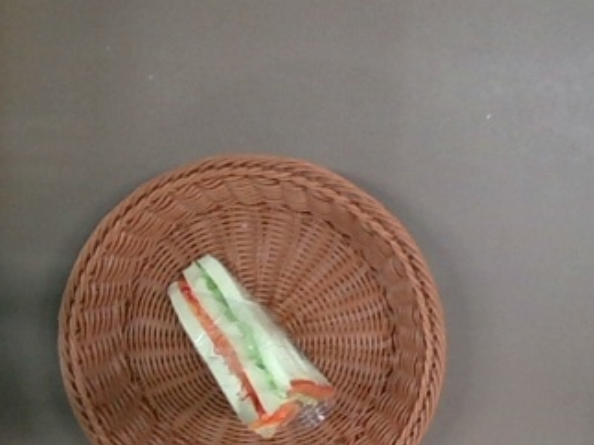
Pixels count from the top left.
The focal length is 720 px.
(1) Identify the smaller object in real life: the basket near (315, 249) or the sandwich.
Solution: The sandwich
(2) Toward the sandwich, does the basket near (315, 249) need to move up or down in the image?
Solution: Down
